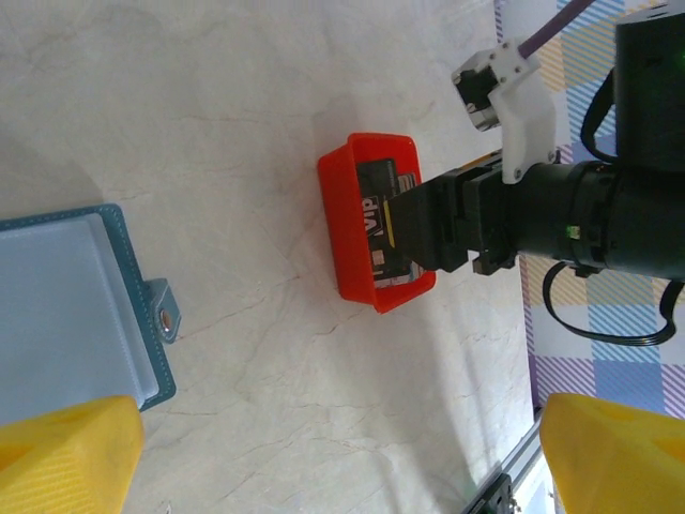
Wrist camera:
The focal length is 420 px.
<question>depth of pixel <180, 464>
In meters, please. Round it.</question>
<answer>0.23 meters</answer>
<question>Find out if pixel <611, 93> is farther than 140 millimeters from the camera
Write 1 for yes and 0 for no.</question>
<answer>1</answer>
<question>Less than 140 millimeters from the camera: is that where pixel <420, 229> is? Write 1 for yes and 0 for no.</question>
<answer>0</answer>
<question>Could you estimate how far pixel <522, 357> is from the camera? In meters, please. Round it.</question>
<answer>0.65 meters</answer>
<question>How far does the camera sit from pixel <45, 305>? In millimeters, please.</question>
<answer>178 millimeters</answer>
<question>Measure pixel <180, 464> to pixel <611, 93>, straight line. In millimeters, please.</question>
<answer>287 millimeters</answer>
